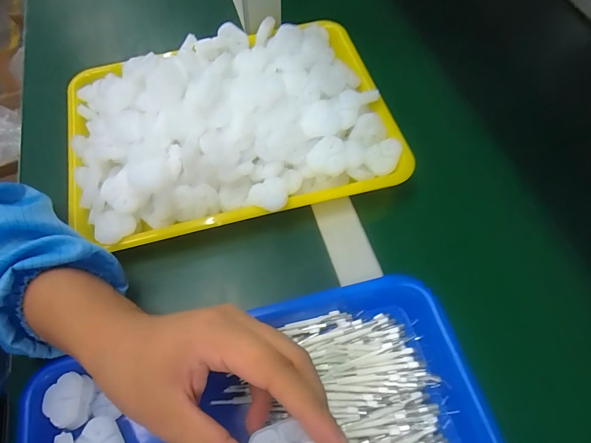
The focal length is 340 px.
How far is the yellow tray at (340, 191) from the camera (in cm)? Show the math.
Opposite edges: (68, 205), (399, 127)
Real size ≈ 34.8 cm
Size in the image = √((399 − 68)² + (205 − 127)²) = 340 px
Depth = focal length × real size ÷ size in the image = 340 × 34.8 ÷ 340 = 34.8 cm
